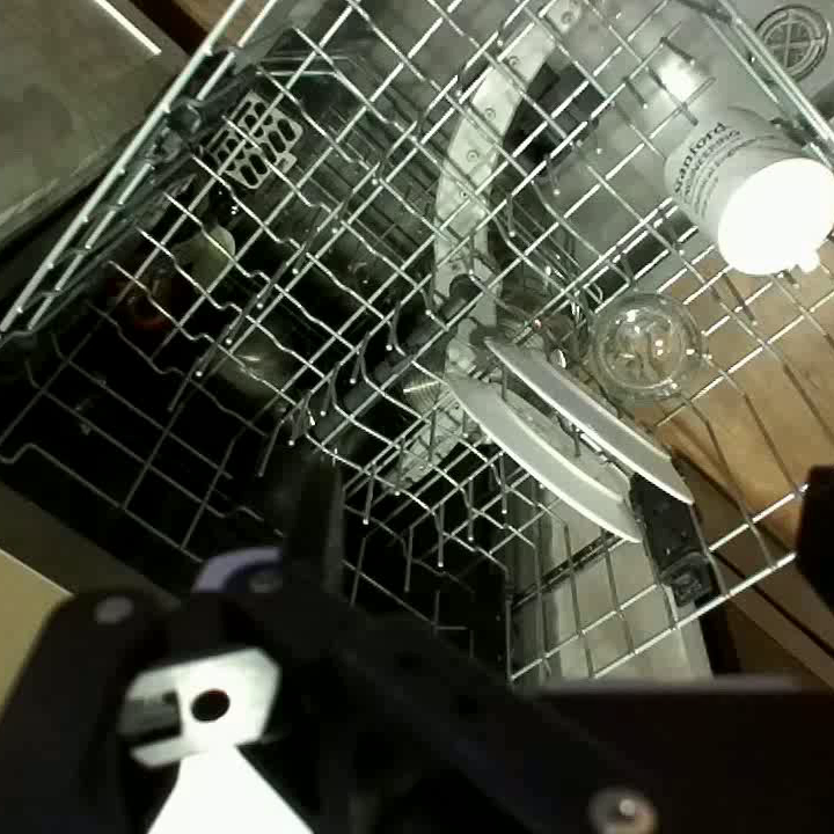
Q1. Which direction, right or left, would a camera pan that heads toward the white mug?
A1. Right

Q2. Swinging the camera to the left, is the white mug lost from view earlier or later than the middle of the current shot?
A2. Earlier

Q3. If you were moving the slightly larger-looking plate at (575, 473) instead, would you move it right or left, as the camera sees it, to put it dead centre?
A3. Left

